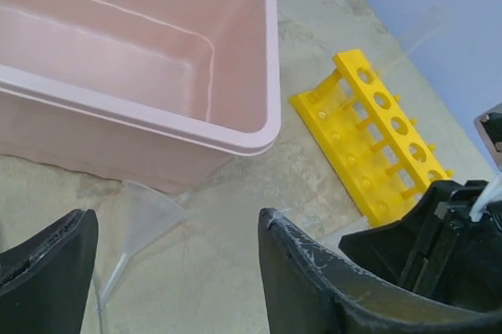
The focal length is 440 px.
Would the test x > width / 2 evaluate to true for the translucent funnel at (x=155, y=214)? no
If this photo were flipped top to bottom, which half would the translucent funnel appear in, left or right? left
